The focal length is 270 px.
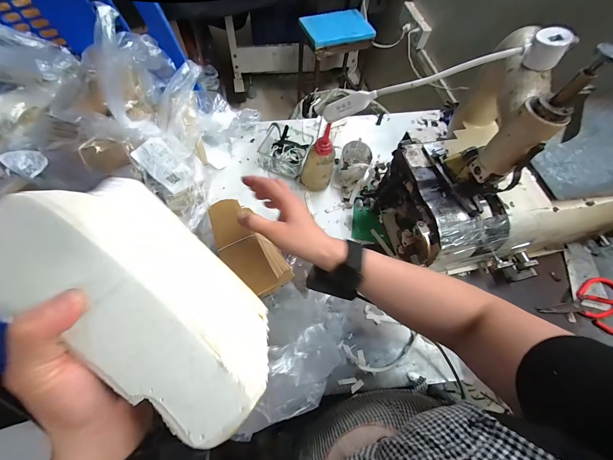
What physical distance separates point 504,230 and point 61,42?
0.876m

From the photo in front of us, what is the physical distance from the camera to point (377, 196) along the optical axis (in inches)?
21.68

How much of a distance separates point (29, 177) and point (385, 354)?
657mm

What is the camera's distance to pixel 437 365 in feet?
1.511

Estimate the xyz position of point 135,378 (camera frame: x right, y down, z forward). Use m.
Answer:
(-0.101, 0.087, 0.159)

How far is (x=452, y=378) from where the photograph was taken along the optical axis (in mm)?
442

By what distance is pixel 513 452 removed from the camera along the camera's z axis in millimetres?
170

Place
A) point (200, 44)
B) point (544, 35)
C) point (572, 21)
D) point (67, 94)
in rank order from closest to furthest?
point (544, 35)
point (67, 94)
point (572, 21)
point (200, 44)

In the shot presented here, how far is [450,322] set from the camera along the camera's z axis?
0.297 m

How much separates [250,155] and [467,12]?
137.0 centimetres

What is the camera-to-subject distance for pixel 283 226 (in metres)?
0.309

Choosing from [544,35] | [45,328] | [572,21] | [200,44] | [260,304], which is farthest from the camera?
[200,44]

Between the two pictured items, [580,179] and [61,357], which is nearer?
[61,357]

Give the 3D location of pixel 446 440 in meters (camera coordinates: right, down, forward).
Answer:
(0.100, 0.150, 0.193)

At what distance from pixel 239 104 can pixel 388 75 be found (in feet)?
3.169

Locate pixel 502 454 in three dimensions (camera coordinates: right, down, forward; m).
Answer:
(0.125, 0.142, 0.171)

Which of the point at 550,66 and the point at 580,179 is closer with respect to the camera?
the point at 550,66

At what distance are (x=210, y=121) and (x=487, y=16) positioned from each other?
4.445 feet

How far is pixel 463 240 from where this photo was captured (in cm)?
42.7

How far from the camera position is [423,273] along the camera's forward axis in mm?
324

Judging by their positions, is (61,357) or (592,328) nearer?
(61,357)

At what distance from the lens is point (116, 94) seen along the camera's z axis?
16.66 inches

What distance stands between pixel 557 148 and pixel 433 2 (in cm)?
137.0
